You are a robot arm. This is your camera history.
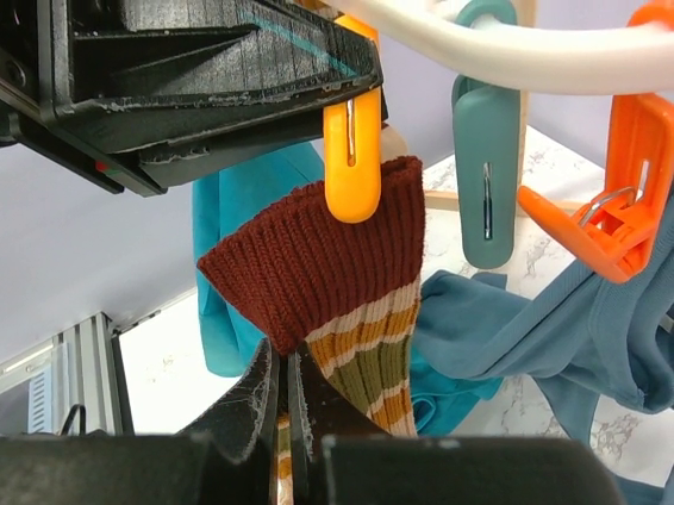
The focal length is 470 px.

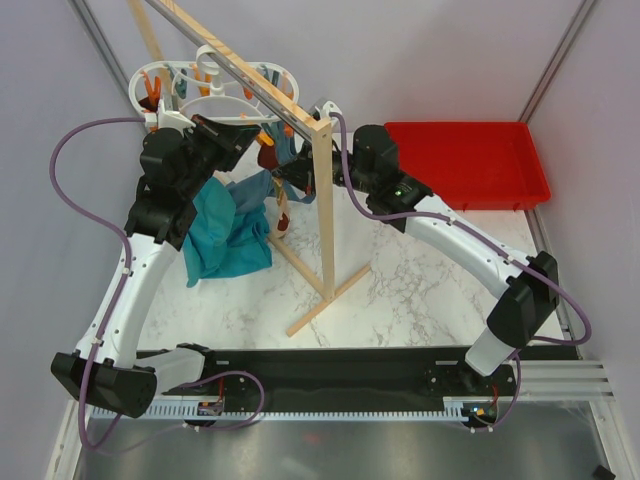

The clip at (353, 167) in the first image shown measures 14 mm across.
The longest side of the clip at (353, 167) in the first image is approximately 32 mm.
